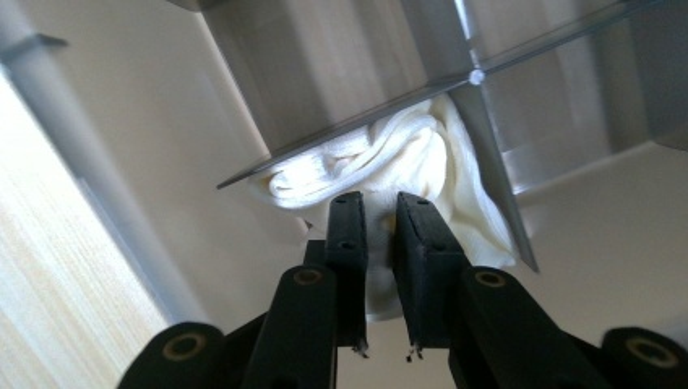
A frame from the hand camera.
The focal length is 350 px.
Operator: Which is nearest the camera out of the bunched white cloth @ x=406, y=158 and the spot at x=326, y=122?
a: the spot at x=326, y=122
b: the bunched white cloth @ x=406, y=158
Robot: b
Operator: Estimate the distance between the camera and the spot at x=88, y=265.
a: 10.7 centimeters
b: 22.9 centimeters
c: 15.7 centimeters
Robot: c
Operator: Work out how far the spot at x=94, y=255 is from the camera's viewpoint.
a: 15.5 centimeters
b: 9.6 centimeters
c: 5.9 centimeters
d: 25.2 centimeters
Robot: a
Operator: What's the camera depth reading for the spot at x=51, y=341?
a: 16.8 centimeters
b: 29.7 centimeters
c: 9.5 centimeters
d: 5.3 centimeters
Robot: a
